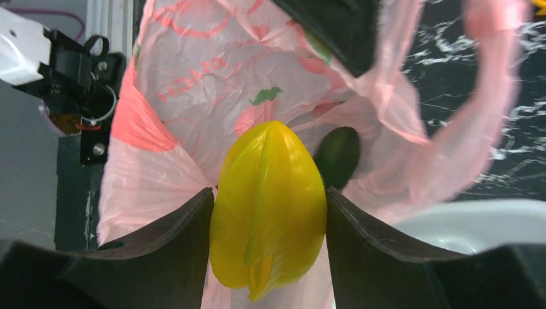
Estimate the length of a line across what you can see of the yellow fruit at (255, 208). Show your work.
Physical size ~ 5.2 cm
Endpoints: (216, 201), (325, 223)
Size in the image = sqrt((325 - 216)**2 + (223 - 201)**2) = 111 px
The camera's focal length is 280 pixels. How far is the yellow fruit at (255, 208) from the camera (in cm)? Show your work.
Depth = focal length * physical size / size in the image = 280 * 5.2 / 111 = 13.1 cm
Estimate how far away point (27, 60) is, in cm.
30.9
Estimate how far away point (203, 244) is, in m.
0.11
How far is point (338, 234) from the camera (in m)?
0.11
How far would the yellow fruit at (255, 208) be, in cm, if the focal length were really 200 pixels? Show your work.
Depth = focal length * physical size / size in the image = 200 * 5.2 / 111 = 9.4 cm
